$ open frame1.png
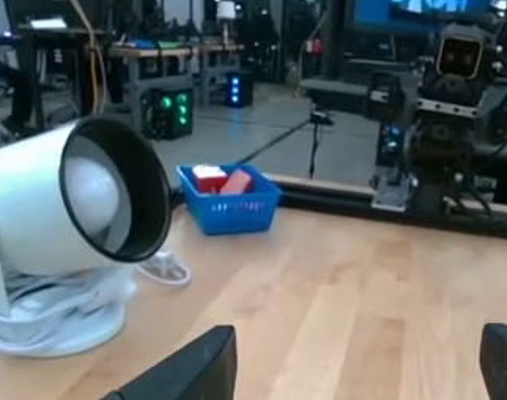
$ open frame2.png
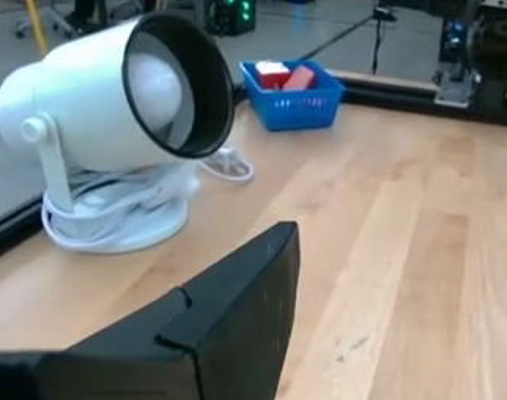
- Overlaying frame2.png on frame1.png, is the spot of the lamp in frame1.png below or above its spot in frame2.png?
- below
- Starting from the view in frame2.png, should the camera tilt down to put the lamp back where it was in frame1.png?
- no
